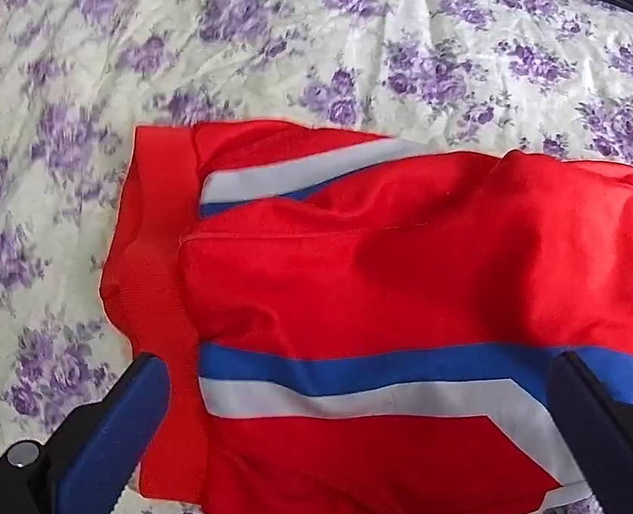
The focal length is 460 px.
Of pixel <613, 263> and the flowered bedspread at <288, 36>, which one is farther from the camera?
It's the flowered bedspread at <288, 36>.

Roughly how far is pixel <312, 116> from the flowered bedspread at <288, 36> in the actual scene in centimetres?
Close to 7.6cm.

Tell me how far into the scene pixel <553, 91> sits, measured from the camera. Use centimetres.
Estimated at 30.2cm.

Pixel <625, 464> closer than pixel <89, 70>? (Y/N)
Y

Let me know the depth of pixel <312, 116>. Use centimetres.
Roughly 28.3cm.

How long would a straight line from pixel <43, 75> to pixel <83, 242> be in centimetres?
16.7cm or so.

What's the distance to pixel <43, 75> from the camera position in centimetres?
30.6cm.

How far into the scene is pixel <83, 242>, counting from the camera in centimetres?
25.3cm, roughly.

